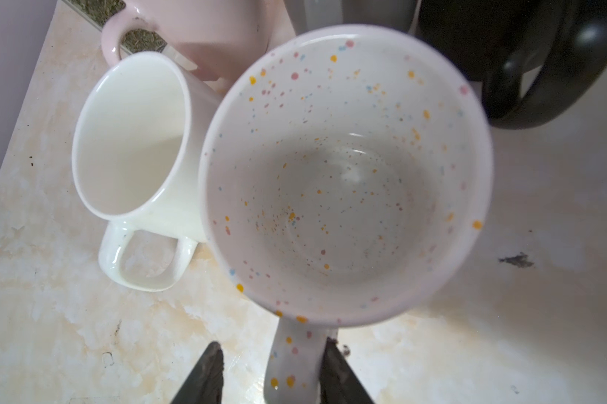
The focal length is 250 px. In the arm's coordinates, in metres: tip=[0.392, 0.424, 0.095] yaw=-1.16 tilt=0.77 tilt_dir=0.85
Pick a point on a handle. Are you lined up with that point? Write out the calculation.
Handle: pixel (299, 339)
Where the gripper would land if lowered straight down: (266, 352)
Error right in the picture ≈ 0.015 m
Error up in the picture ≈ 0.008 m
Picture right, in the arm's axes = (cos(yaw), sin(yaw)) = (cos(-1.16), sin(-1.16)) = (0.399, -0.917)
Picture up, in the arm's axes = (-sin(yaw), cos(yaw)) = (0.917, 0.399)
Move = error right × picture right + error up × picture up = 0.015 × (0.399, -0.917) + 0.008 × (0.917, 0.399) = (0.013, -0.011) m
Goal = tip + move = (0.392, 0.424) + (0.013, -0.011) = (0.405, 0.413) m
Length of the move = √(0.013² + (-0.011)²) = 0.017 m
Lined up (within 0.02 m)? 0.017 < 0.02, so yes
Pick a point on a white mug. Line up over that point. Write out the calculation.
White mug: pixel (149, 108)
Where the gripper would land if lowered straight down: (266, 352)
Error right in the picture ≈ -0.079 m
Error up in the picture ≈ 0.119 m
Picture right, in the arm's axes = (cos(yaw), sin(yaw)) = (cos(-1.16), sin(-1.16)) = (0.399, -0.917)
Picture up, in the arm's axes = (-sin(yaw), cos(yaw)) = (0.917, 0.399)
Move = error right × picture right + error up × picture up = -0.079 × (0.399, -0.917) + 0.119 × (0.917, 0.399) = (0.078, 0.120) m
Goal = tip + move = (0.392, 0.424) + (0.078, 0.120) = (0.470, 0.544) m
Length of the move = √(0.078² + 0.120²) = 0.143 m
Lined up to begin with (within 0.02 m)? 0.143 ≥ 0.02, so no
